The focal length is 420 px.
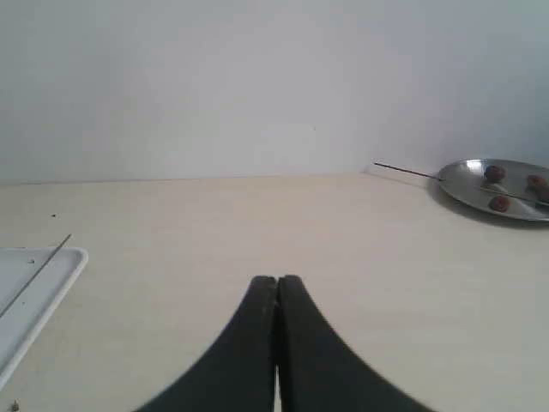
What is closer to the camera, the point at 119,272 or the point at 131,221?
the point at 119,272

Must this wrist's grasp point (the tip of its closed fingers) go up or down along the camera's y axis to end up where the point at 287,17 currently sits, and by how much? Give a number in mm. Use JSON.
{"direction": "up", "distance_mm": 261}

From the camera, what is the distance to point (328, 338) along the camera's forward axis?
0.084 metres

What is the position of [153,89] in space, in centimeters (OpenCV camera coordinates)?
(-16.9, -14.1, 60.2)

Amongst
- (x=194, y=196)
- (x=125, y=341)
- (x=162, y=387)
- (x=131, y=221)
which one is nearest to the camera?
(x=162, y=387)

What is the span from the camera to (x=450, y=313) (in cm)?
41.1

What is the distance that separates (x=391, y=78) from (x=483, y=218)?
0.762ft

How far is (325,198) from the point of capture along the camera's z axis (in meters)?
0.623

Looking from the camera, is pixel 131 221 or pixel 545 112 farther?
pixel 545 112

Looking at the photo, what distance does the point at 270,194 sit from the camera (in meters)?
0.635

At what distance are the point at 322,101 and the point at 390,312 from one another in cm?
33.1

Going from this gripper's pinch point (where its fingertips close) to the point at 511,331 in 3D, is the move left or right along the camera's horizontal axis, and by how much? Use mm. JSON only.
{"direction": "right", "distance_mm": 217}

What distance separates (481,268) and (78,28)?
22.58 inches

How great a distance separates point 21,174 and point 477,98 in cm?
70.2

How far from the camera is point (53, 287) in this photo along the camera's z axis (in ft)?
1.448

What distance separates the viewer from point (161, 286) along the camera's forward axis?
44.7 cm

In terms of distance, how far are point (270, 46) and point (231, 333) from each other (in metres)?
0.544

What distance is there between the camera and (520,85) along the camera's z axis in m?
0.633

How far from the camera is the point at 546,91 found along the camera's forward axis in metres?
0.641

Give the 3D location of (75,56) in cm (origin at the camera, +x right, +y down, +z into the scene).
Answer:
(-26.5, -17.8, 57.1)

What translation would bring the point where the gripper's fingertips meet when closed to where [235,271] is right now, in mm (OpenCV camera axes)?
(-43, 58, 349)

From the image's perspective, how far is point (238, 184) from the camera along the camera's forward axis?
2.179 feet

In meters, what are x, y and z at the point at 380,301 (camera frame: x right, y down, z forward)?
(0.108, 0.112, 0.425)

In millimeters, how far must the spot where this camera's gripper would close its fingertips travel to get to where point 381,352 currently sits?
286

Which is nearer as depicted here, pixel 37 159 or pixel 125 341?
pixel 125 341

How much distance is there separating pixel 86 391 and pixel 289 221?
30.9 cm

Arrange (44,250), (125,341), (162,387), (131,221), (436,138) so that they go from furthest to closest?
(436,138) → (131,221) → (44,250) → (125,341) → (162,387)
